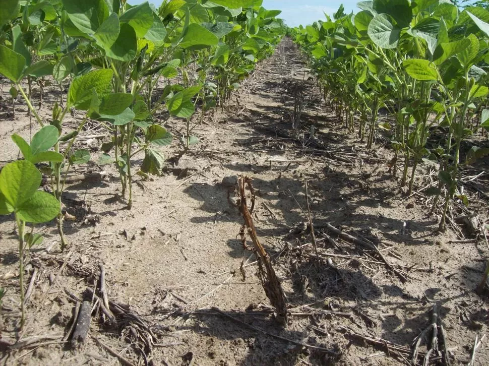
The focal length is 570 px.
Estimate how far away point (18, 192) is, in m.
0.627
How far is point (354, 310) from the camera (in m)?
0.811
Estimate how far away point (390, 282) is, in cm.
88.1
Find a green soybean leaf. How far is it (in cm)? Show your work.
Position in the image: (87, 87)
Opposite edges: (67, 103), (113, 71)
Apparent span = √((113 - 67)² + (103 - 71)²) = 56 px
Actual span ≈ 6.8 cm
Distance from the camera = focal length · actual span / apparent span = 570 · 6.8 / 56 = 69.2 cm
